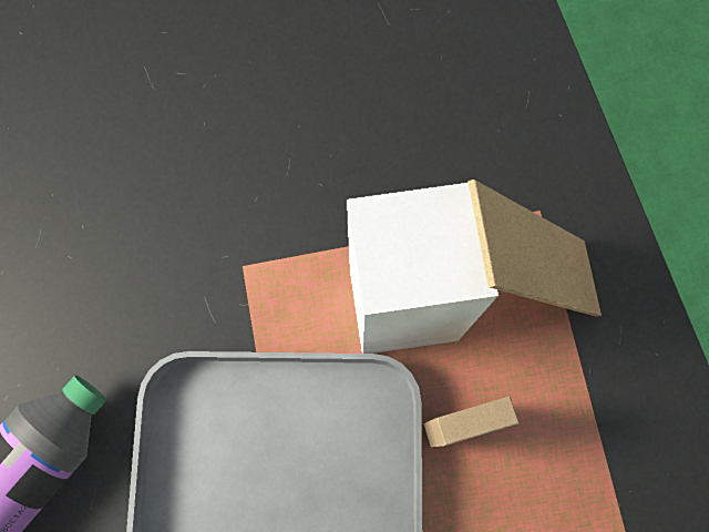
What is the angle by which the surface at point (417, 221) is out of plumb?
About 90 degrees
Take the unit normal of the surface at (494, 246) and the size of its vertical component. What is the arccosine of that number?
About 57 degrees
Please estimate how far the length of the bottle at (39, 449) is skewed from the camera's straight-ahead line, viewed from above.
About 40 degrees
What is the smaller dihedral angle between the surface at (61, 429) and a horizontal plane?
About 43 degrees
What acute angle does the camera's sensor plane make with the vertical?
About 76 degrees
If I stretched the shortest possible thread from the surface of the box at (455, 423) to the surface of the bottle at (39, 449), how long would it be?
About 241mm
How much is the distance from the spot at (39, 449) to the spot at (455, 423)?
About 289mm
